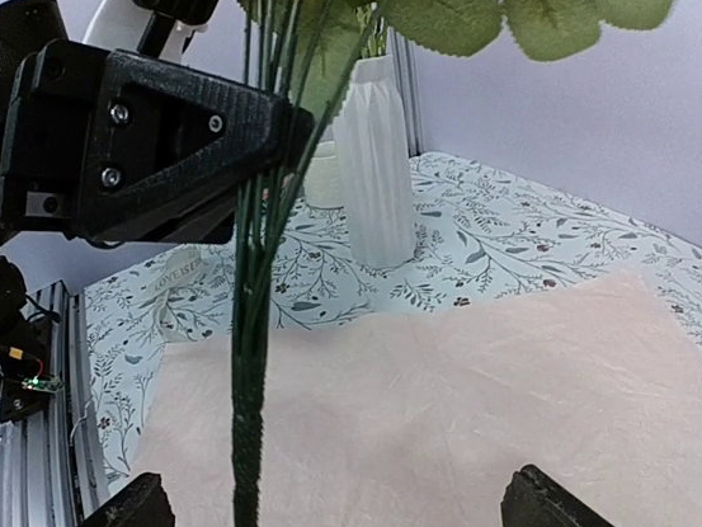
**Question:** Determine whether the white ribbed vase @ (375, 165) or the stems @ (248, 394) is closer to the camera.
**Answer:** the stems

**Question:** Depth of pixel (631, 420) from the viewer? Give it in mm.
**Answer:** approximately 275 millimetres

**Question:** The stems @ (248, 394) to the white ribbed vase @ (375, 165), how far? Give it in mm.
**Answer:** approximately 367 millimetres

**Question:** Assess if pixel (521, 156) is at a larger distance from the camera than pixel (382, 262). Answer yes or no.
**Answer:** yes

